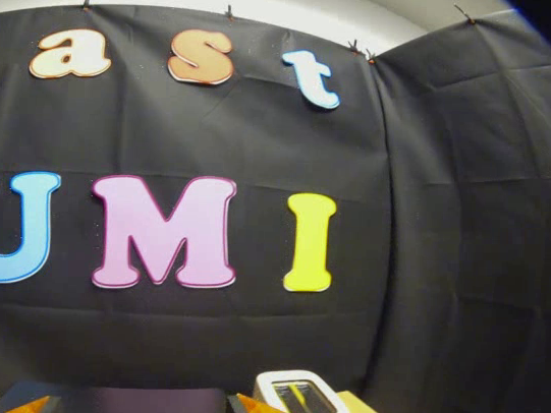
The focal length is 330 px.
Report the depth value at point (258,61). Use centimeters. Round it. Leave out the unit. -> 107
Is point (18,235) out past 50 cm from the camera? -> Yes
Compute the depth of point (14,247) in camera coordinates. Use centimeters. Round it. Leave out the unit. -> 61
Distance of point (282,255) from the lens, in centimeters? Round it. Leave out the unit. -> 92
